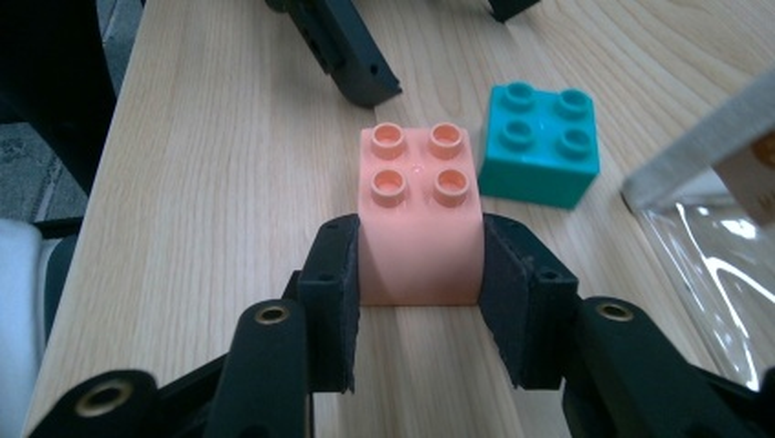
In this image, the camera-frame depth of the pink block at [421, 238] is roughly 8.5 centimetres.
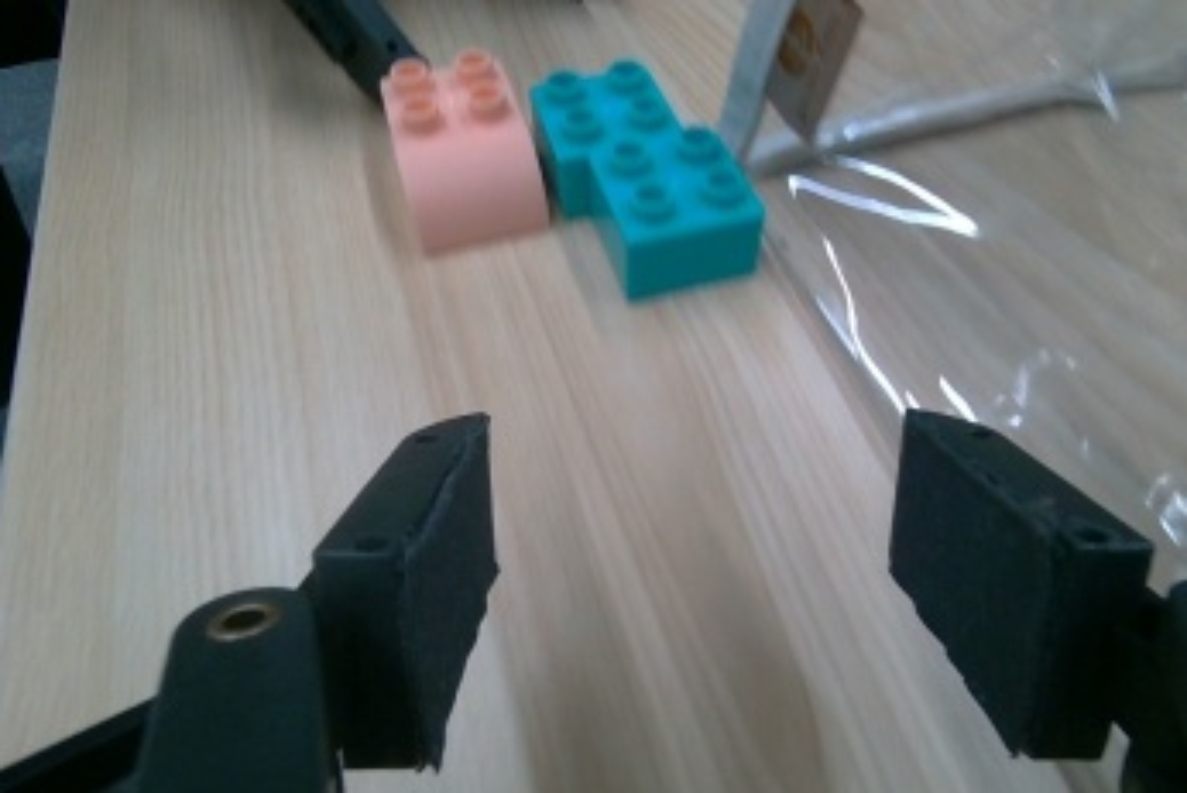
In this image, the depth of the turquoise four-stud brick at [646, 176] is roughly 16.5 centimetres.
